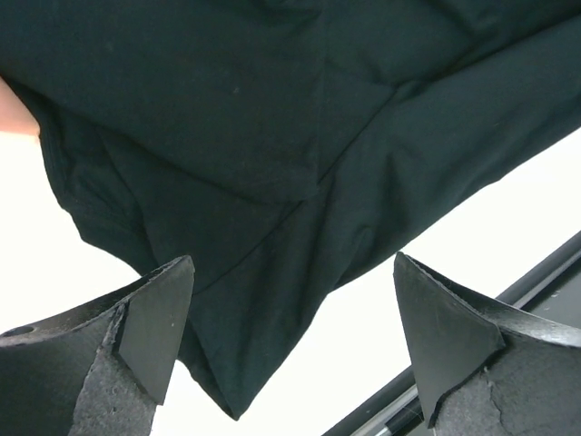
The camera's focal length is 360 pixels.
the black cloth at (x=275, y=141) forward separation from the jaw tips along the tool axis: 120 mm
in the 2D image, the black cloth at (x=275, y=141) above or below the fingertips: Above
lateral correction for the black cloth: Left
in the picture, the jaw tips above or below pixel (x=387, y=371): Above
